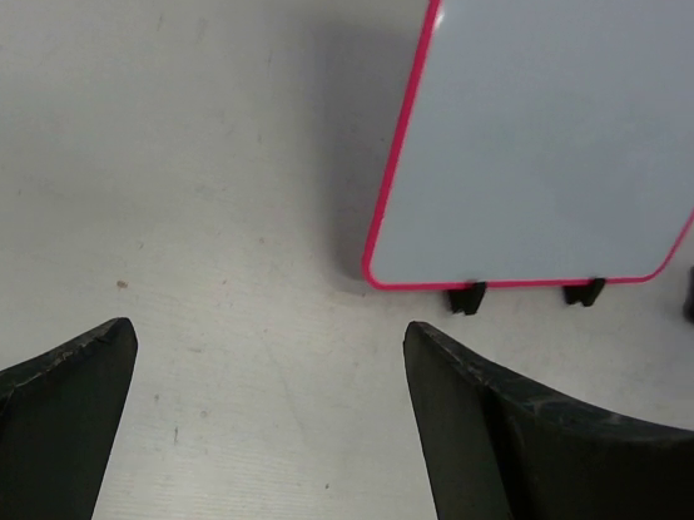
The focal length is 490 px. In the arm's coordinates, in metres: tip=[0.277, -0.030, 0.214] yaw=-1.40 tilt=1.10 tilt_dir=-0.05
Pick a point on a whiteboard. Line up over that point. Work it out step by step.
Whiteboard: pixel (540, 168)
Going straight down, the gripper lands at: (162, 346)
Error right in the picture ~ 0.259 m
Error up in the picture ~ 0.135 m
Picture right, in the arm's axes = (cos(yaw), sin(yaw)) = (cos(-1.40), sin(-1.40)) = (0.170, -0.985)
Picture up, in the arm's axes = (-sin(yaw), cos(yaw)) = (0.985, 0.170)
Move = error right * picture right + error up * picture up = 0.259 * (0.170, -0.985) + 0.135 * (0.985, 0.170) = (0.177, -0.232) m
New position = tip + move = (0.277, -0.030) + (0.177, -0.232) = (0.454, -0.262) m
Distance to move = sqrt(0.177**2 + (-0.232)**2) = 0.292 m
Lined up before moving (within 0.02 m)? 0.292 >= 0.02, so no
